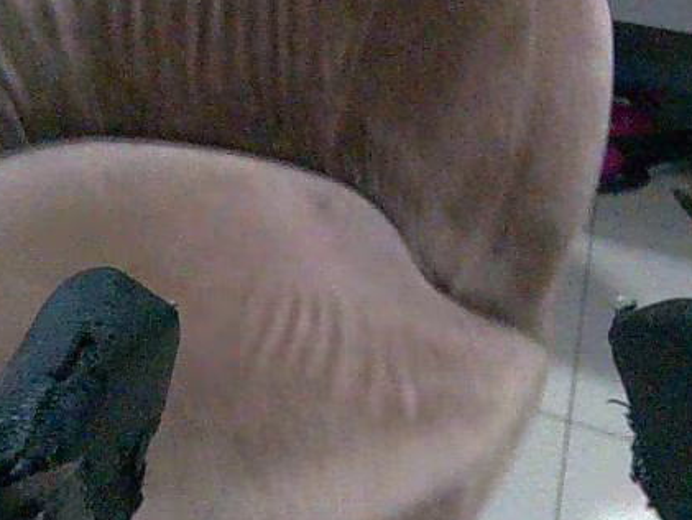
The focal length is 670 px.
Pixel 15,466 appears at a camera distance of 2.4 in.
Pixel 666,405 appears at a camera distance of 3.5 in.
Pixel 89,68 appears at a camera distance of 31.7 in.
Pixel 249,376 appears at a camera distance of 20.1 in.
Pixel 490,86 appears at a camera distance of 21.9 in.
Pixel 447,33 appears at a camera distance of 24.2 in.
